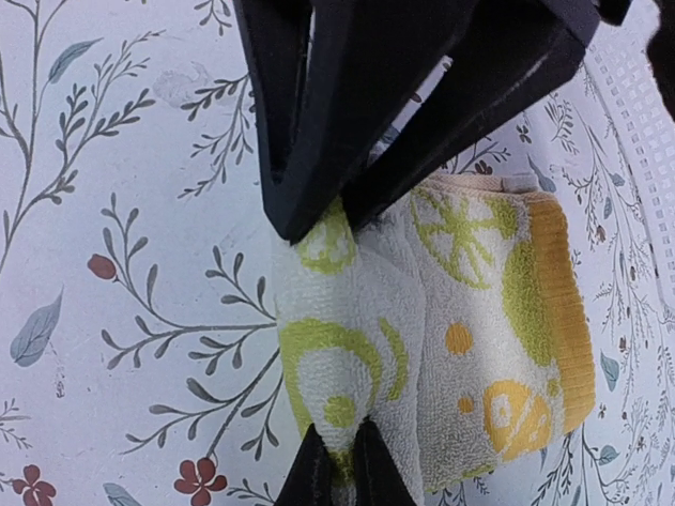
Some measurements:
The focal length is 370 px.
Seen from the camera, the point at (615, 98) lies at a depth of 22.0 cm.
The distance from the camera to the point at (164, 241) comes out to 11.1 cm.
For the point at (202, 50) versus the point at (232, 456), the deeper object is the point at (202, 50).
